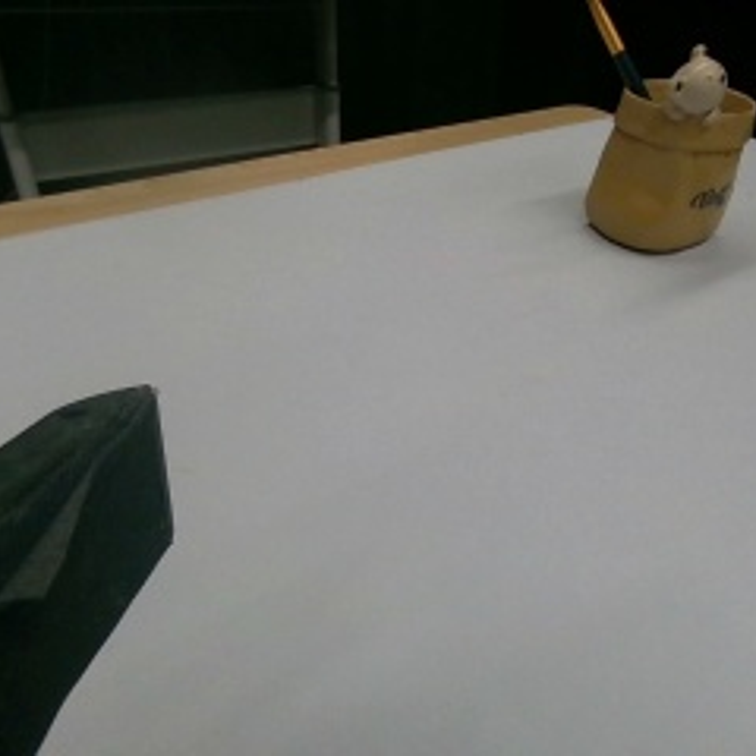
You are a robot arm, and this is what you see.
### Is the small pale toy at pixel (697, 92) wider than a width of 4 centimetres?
No

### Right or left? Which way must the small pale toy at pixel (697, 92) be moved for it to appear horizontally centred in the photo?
Left

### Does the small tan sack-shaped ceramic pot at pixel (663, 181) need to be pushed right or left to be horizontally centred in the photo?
Left

